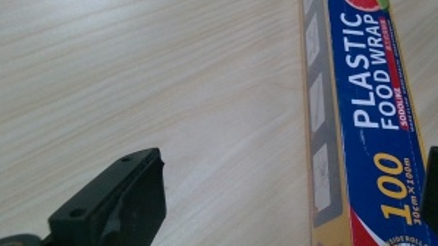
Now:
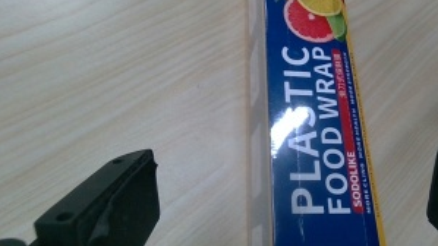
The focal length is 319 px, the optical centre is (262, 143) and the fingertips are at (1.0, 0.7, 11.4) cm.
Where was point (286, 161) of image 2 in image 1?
[348, 92]
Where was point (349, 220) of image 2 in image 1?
[398, 135]
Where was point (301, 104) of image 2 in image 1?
[357, 53]
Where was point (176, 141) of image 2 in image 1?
[245, 92]
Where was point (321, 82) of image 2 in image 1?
[372, 39]
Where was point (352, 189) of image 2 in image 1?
[399, 113]
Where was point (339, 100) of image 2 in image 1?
[386, 52]
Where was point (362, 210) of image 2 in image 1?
[407, 128]
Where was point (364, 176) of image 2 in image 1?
[407, 106]
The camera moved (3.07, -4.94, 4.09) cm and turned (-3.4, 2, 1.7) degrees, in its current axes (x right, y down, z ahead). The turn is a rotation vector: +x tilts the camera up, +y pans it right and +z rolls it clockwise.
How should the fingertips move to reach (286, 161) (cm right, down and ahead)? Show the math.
Match in image 1: (348, 92)
Lens distortion: small
Without the rotation = (348, 92) rotated by (3.4, -2, -1.7) degrees = (335, 71)
Disparity in y = 71 - 161 = -90 px
Pixels from centre = 71 - 143 = -72 px
Depth = (focal length × move down - pixels from centre × move ahead) / disparity = (319 × (-4.94) - (-72) × 4.09) / (-90) = (-1575.86 - (-294.48)) / (-90) = -1281.38 / (-90) = 14.2 cm
Right of the camera = (x - centre x) × depth / focal length = (286 - 262) × 14.2 / 319 = 1.1 cm
Down from the camera = (y - centre y) × depth / focal length = (161 - 143) × 14.2 / 319 = 0.8 cm
From the fingertips = (right, down, depth) - fingertips = (1.1, 0.8, 14.2) - (1.0, 0.7, 11.4) = (0.1, 0.1, 2.8) cm
Between the fingers? no
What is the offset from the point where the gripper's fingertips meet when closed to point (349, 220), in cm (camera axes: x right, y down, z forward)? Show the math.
Match in image 1: (398, 135)
Lens distortion: small
Without the rotation = (398, 135) rotated by (3.4, -2, -1.7) degrees = (385, 112)
Disparity in y = 112 - 220 = -108 px
Pixels from centre = 112 - 143 = -31 px
Depth = (focal length × move down - pixels from centre × move ahead) / disparity = (319 × (-4.94) - (-31) × 4.09) / (-108) = (-1575.86 - (-126.79)) / (-108) = -1449.07 / (-108) = 13.4 cm
Right of the camera = (x - centre x) × depth / focal length = (349 - 262) × 13.4 / 319 = 3.7 cm
Down from the camera = (y - centre y) × depth / focal length = (220 - 143) × 13.4 / 319 = 3.2 cm
From the fingertips = (right, down, depth) - fingertips = (3.7, 3.2, 13.4) - (1.0, 0.7, 11.4) = (2.7, 2.5, 2.0) cm
Between the fingers? no
